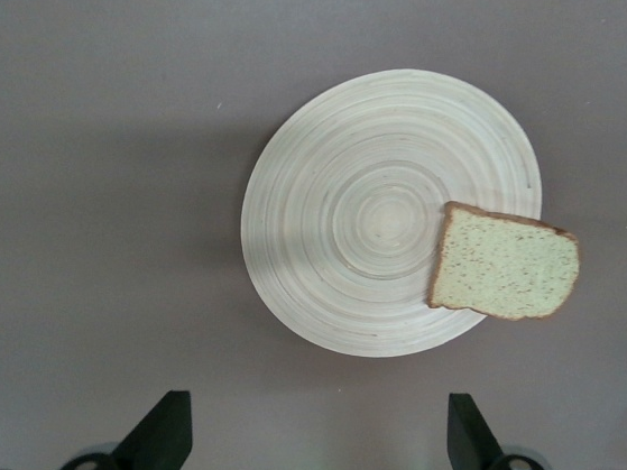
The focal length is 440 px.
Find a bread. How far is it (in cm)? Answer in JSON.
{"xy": [506, 266], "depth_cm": 44.1}
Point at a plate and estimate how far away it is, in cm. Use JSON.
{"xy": [351, 184], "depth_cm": 42.6}
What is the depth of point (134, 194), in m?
0.408
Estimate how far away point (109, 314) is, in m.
0.449
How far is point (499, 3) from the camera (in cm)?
39.5
